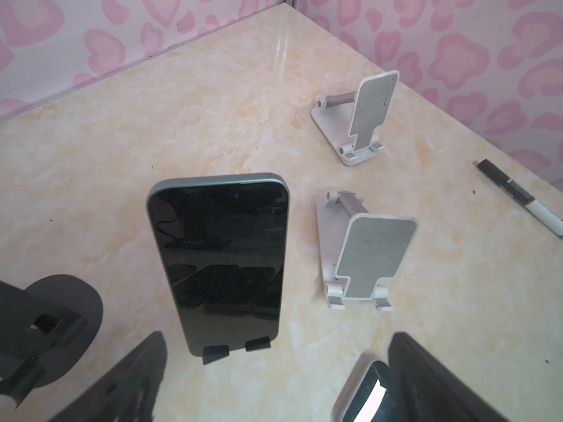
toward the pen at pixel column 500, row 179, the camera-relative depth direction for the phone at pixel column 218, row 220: farther
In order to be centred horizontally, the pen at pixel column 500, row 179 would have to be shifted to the left.
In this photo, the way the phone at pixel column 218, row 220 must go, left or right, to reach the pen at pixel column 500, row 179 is right.
